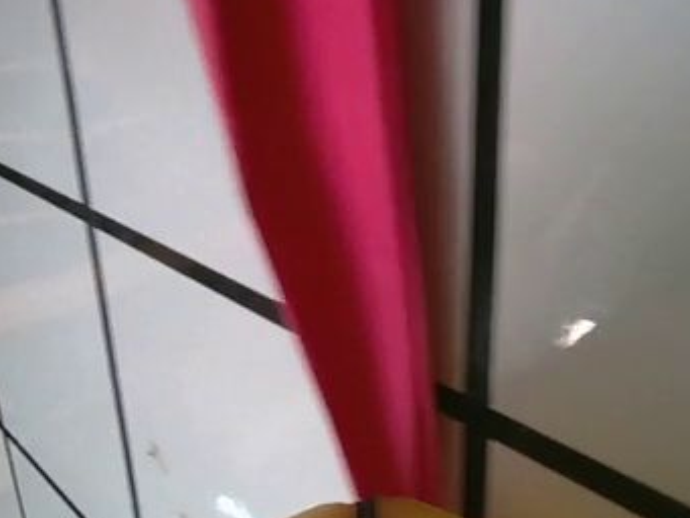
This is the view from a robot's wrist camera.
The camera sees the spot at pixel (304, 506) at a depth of 12.9 cm.
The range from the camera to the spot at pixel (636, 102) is 6.6 cm.
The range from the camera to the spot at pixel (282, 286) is 10.1 cm.
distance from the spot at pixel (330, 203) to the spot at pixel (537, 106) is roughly 2.9 cm
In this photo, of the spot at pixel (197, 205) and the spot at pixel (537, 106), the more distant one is the spot at pixel (197, 205).
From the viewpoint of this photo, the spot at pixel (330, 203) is 9.3 cm away.
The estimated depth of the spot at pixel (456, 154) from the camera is 8.3 cm.
